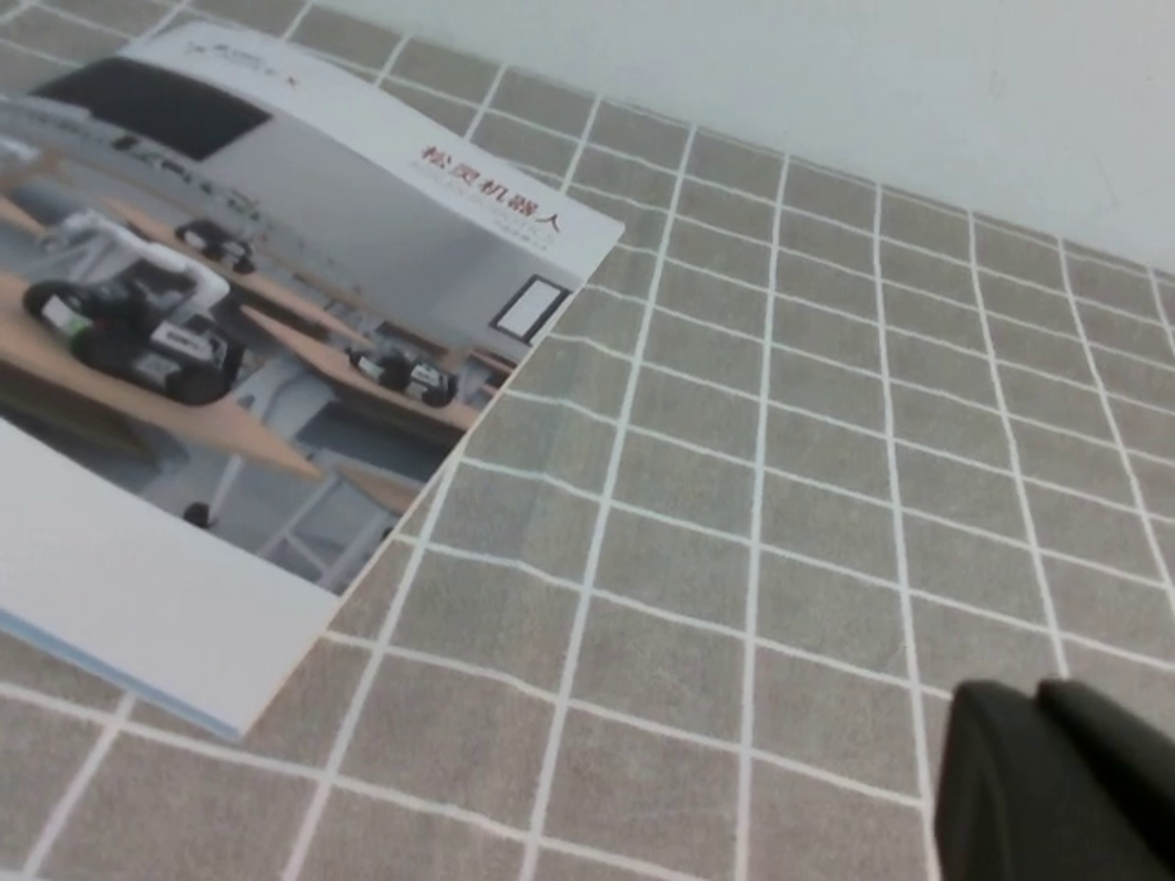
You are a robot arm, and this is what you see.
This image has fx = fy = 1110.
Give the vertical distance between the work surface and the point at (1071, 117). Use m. 0.059
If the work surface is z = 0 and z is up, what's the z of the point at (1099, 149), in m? 0.049
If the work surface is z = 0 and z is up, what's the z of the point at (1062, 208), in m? 0.016
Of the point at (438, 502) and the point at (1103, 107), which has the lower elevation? point at (438, 502)
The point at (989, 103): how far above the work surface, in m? 0.052
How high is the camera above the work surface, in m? 0.230
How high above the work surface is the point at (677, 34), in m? 0.034
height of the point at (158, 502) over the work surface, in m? 0.000
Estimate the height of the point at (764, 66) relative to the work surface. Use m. 0.033
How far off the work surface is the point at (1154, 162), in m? 0.052
